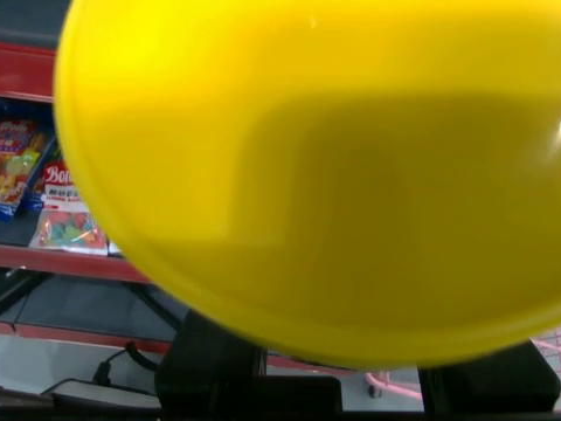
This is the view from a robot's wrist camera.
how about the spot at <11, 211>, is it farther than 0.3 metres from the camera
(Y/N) Y
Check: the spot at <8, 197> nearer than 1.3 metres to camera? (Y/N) Y
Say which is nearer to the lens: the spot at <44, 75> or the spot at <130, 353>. the spot at <44, 75>
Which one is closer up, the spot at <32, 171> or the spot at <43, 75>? the spot at <43, 75>
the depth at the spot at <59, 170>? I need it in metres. 0.697 metres
